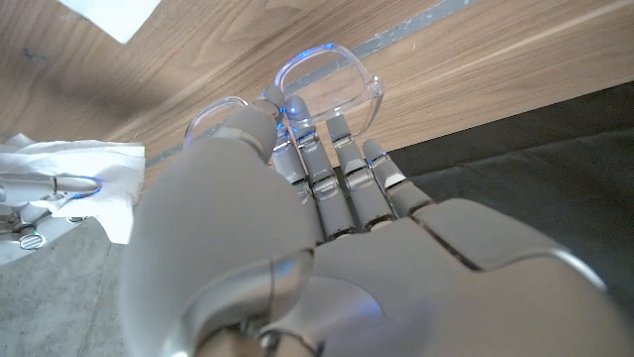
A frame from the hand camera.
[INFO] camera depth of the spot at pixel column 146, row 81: 12.8 inches
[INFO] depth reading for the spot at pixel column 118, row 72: 12.2 inches
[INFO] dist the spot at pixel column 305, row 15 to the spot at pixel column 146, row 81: 9.9 inches
